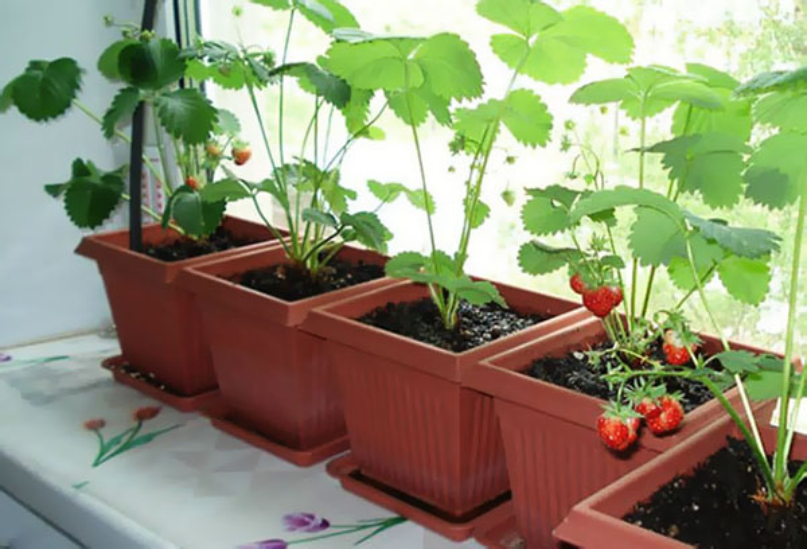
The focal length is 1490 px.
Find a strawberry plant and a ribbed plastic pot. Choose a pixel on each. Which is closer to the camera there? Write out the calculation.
Strawberry plant: pixel (657, 214), depth ~ 102.2 cm
Ribbed plastic pot: pixel (424, 401), depth ~ 116.4 cm
Compare the depths: 102.2 < 116.4
Answer: strawberry plant
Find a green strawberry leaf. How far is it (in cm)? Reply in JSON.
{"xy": [626, 199], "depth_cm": 96.0}
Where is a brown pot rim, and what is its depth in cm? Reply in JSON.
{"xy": [572, 401], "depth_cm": 105.1}
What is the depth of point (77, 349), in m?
1.655
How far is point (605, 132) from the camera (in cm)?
130.8
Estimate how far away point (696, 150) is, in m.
1.066
